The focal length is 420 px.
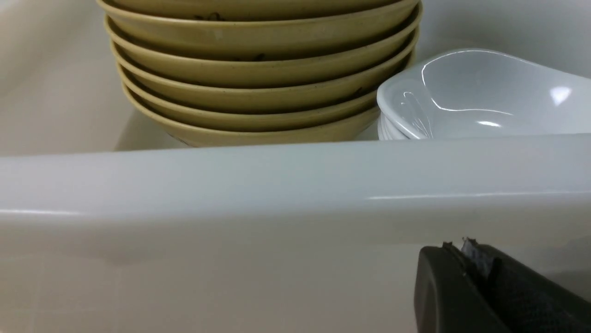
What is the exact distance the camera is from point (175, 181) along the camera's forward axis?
0.411 ft

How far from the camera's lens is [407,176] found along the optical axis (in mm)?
127

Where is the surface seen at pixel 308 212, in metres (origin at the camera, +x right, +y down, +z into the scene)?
(0.003, 0.012, 0.120)

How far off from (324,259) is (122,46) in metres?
0.193

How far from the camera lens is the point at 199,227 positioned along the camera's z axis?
0.395 ft

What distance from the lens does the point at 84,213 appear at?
0.118 m

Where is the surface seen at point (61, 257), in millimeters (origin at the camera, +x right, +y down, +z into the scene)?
(-71, 26, 125)

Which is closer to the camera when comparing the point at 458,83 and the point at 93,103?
the point at 458,83

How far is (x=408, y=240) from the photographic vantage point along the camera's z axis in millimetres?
127

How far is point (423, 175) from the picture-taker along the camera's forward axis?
0.418ft

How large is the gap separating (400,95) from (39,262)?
0.184 metres

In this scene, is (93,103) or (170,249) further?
(93,103)

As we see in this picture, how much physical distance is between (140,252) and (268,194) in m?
0.042

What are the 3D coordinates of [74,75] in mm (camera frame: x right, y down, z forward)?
(-173, -75, 326)

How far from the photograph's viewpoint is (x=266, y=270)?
0.434 feet

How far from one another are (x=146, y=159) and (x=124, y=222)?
2.3 cm

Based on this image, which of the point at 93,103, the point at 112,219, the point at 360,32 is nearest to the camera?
the point at 112,219

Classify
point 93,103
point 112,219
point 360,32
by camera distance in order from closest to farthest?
1. point 112,219
2. point 360,32
3. point 93,103

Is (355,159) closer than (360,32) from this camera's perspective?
Yes

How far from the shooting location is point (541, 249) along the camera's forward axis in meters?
0.133

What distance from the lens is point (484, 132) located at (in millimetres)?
247

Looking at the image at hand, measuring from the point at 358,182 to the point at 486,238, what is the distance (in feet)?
0.142

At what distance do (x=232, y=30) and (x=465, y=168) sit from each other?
0.444 ft
